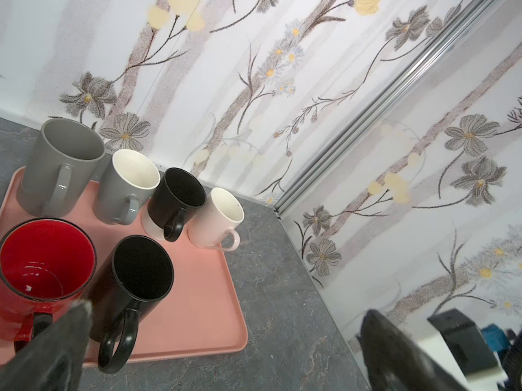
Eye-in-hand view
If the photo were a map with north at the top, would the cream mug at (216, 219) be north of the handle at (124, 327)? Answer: yes
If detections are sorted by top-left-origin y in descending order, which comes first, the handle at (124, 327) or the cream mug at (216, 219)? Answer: the handle
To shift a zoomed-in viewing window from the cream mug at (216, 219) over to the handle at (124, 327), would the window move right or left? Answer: left
